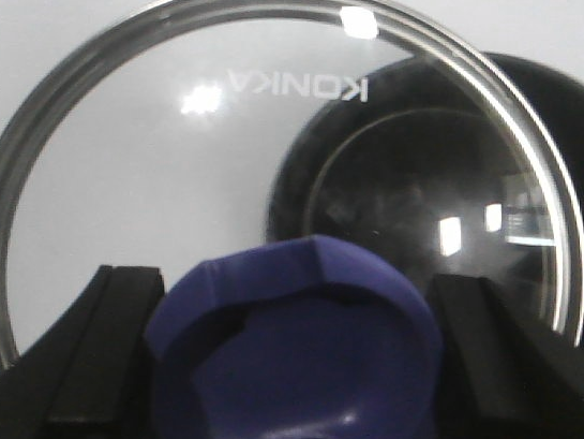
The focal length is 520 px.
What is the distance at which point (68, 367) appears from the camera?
3.26 inches

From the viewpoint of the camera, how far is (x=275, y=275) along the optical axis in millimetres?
86

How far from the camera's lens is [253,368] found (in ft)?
0.30

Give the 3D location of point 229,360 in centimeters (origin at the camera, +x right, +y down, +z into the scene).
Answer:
(-1.1, 2.4, 9.2)

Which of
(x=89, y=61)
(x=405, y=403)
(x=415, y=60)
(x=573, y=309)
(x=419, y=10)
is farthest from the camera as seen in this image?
(x=419, y=10)

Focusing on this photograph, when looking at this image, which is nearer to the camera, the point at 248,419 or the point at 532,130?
the point at 248,419

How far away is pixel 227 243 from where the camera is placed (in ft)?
1.03

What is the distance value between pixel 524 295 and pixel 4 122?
31.6 centimetres

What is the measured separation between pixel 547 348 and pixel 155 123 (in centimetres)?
25.9

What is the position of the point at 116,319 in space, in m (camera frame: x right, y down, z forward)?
(-0.031, 0.017, 0.093)

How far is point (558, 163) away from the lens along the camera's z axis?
0.20 meters

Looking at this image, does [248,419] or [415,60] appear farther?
[415,60]

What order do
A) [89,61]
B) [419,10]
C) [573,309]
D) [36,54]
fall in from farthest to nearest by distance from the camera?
[36,54] > [419,10] > [573,309] > [89,61]

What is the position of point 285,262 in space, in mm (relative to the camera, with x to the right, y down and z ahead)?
(-1, 7, 86)

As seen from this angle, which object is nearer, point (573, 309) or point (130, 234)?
point (573, 309)

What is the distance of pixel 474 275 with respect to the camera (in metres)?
0.22

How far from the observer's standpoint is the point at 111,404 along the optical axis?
78 mm

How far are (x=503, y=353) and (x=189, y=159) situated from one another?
0.24m

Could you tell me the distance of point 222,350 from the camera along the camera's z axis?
0.09 metres

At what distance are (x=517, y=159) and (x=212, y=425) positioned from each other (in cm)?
16.8

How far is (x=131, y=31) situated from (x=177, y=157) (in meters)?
0.14

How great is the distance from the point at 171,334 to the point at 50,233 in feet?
0.86

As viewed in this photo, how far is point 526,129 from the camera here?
201mm
